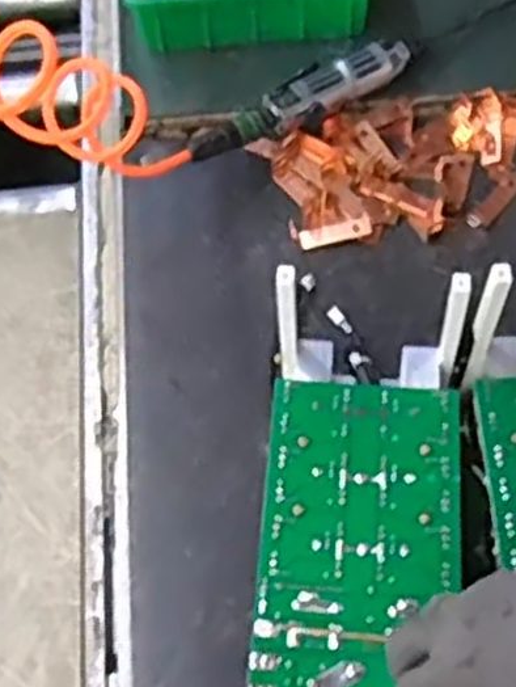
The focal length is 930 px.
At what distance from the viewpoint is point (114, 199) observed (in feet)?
2.92

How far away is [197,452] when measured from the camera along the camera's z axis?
0.76 meters

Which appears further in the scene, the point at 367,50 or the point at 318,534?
the point at 367,50

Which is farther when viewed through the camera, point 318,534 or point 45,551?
point 45,551

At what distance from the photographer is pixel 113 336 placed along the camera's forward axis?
0.83 metres

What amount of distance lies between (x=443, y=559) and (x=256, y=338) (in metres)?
0.29

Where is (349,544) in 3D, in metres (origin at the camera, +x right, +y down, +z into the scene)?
(0.057, 0.126, 0.583)

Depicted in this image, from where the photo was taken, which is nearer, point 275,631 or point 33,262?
point 275,631

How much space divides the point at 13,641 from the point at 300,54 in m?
0.61

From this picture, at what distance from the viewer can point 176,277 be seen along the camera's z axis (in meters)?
0.84

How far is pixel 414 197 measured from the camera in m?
0.86

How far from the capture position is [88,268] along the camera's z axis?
0.86 meters

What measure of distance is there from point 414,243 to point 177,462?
29.1cm

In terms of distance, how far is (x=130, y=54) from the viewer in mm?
924

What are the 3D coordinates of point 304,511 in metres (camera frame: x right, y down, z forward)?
(0.030, 0.107, 0.594)

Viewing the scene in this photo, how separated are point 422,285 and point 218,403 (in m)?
0.21

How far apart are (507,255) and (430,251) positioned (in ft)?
0.23

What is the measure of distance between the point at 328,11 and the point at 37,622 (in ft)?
2.02

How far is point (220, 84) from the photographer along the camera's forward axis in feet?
3.08

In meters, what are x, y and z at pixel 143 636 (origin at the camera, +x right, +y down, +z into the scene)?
(-0.084, 0.215, 0.693)

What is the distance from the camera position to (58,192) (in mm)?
925

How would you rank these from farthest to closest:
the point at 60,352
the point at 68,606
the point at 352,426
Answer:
the point at 60,352 → the point at 68,606 → the point at 352,426

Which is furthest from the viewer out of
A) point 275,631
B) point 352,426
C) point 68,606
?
point 68,606
